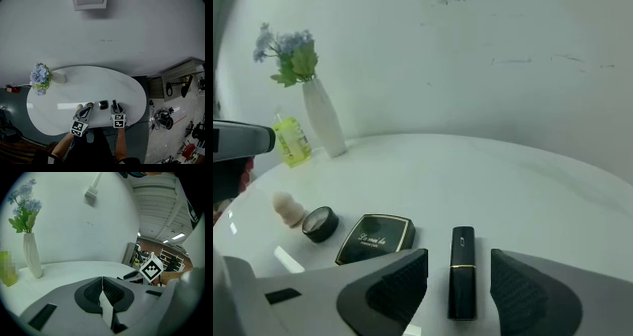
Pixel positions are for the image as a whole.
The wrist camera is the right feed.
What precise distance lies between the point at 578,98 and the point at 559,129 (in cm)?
9.1

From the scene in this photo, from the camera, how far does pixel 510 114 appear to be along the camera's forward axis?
327 mm

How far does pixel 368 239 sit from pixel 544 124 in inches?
16.68

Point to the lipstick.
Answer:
(461, 269)

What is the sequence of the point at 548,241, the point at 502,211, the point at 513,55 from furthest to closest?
the point at 513,55
the point at 502,211
the point at 548,241

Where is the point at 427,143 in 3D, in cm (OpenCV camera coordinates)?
(1.0, -5.8, 36.5)

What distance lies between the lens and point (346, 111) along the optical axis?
0.52 m

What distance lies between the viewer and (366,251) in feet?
0.43

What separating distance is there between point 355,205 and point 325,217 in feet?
0.16

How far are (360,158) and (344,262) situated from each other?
11.16 inches

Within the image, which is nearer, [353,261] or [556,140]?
[353,261]

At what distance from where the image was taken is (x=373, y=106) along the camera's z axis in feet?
1.55

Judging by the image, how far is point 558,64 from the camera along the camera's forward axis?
0.22 meters

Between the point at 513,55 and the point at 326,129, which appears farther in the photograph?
the point at 326,129

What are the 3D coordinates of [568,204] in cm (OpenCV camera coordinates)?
(17.1, 4.3, 12.9)

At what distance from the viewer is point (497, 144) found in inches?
11.56

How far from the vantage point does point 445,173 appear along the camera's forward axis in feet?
0.80

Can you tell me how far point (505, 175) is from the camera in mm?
203
